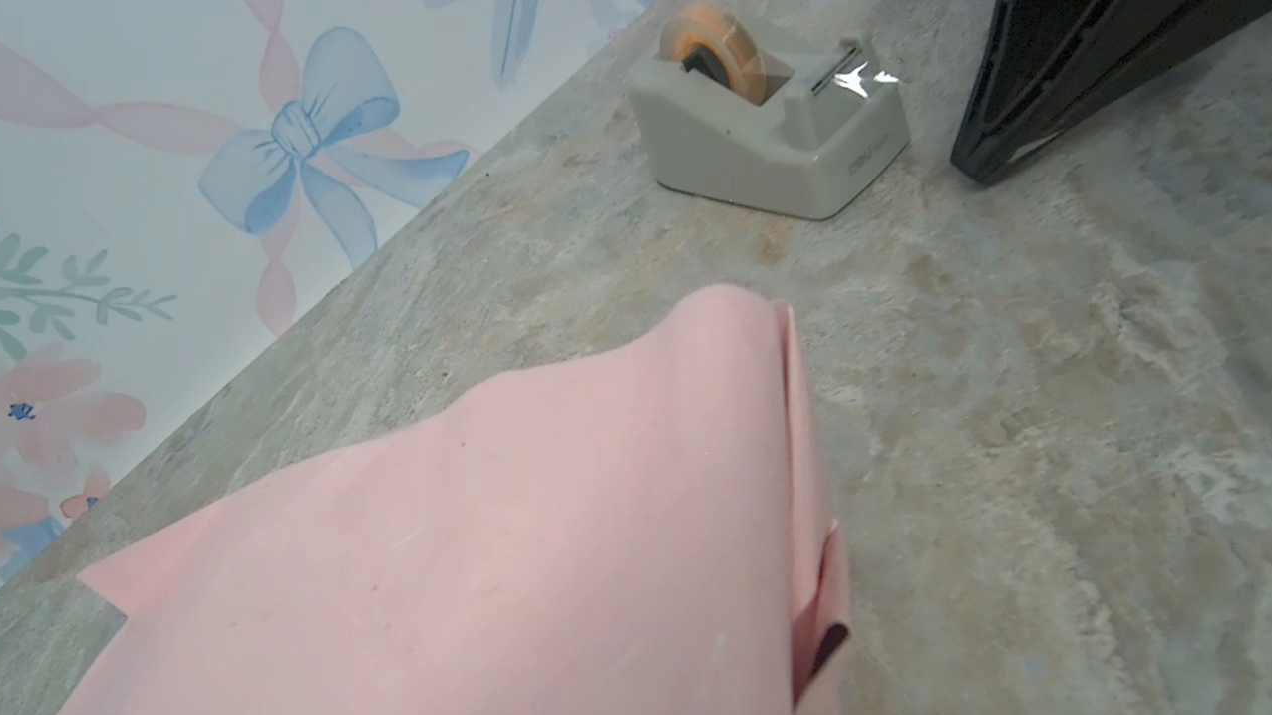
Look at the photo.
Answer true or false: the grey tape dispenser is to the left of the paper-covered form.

false

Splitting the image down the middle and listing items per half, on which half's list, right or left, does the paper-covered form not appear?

right

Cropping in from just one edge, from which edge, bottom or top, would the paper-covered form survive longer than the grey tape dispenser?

top

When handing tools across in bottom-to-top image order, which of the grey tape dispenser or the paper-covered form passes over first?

the paper-covered form

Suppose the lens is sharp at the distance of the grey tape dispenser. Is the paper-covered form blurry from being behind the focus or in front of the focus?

in front of the focus

